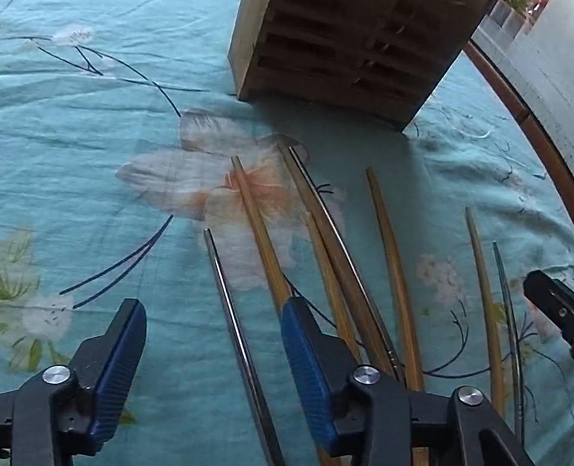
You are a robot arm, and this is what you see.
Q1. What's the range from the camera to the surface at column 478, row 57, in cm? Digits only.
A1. 55.4

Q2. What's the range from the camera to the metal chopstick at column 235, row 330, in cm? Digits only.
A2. 14.0

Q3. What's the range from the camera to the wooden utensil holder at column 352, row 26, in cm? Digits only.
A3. 18.9

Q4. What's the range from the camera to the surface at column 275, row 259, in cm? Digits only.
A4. 16.3

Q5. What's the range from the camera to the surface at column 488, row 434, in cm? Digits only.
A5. 6.6

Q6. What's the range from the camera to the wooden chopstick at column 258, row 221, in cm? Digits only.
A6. 17.1

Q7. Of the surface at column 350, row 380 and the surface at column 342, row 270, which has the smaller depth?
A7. surface at column 350, row 380

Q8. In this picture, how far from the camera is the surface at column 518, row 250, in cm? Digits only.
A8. 26.3

